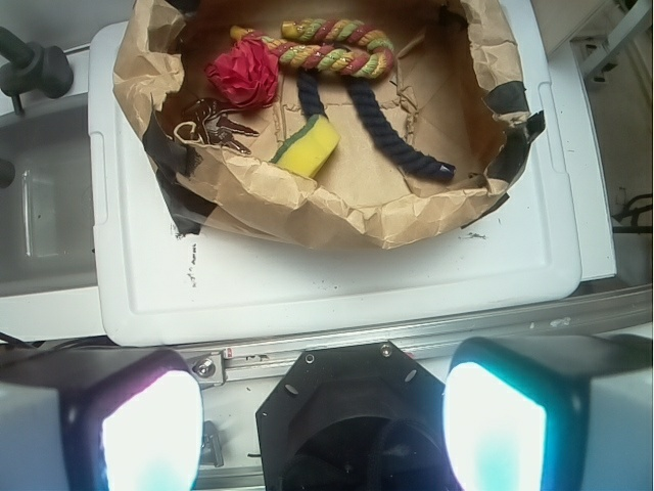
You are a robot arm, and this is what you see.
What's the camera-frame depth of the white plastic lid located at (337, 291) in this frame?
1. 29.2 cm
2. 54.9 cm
1.
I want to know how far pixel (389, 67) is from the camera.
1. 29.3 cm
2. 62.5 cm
1.
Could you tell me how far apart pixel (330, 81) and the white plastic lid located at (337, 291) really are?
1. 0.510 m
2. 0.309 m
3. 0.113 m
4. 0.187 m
4.
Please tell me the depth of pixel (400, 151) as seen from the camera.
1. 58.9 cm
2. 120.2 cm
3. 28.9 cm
3.
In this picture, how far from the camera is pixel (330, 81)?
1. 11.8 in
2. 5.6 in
1.
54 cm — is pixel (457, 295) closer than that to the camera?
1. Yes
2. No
1.
